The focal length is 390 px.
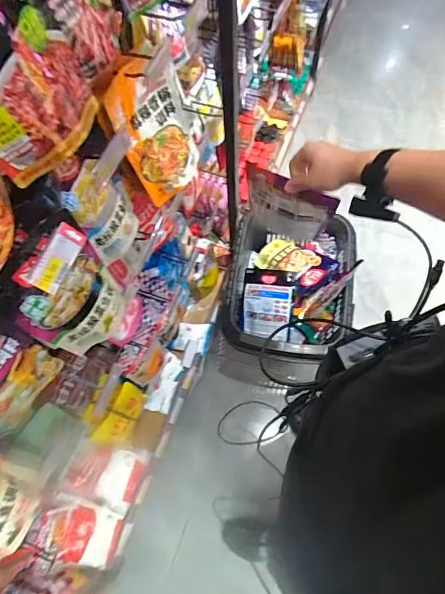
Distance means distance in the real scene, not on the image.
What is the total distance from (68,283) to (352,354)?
0.453m

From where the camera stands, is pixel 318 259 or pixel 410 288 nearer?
pixel 318 259

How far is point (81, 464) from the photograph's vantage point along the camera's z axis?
1.161 meters

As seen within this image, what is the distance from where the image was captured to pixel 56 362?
712 mm

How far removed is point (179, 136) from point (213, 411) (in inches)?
39.85

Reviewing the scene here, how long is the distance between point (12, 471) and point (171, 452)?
0.822 m

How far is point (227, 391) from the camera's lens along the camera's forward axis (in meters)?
1.513

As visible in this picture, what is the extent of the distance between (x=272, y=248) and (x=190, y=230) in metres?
0.328

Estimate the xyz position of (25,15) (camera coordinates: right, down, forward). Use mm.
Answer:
(-224, -320, 442)

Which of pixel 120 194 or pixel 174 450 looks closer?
pixel 120 194

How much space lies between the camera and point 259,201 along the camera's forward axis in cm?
80.0

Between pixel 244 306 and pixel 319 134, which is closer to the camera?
pixel 244 306

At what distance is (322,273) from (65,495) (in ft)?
3.512

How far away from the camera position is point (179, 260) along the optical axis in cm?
128.8

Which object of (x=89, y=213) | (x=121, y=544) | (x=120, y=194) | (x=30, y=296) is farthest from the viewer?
(x=121, y=544)

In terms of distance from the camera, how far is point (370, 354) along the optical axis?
51.6cm

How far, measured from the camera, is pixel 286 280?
1302 millimetres

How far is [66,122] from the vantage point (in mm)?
513

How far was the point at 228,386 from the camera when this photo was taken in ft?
5.005

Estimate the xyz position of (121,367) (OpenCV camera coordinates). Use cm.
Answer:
(-29.0, 20.3, 111.3)

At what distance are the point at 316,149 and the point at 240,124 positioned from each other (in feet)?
3.062

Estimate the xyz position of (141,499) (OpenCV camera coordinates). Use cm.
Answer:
(-27.1, 67.4, 129.5)

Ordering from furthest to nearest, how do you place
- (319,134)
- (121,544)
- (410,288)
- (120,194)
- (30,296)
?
(319,134) → (410,288) → (121,544) → (120,194) → (30,296)
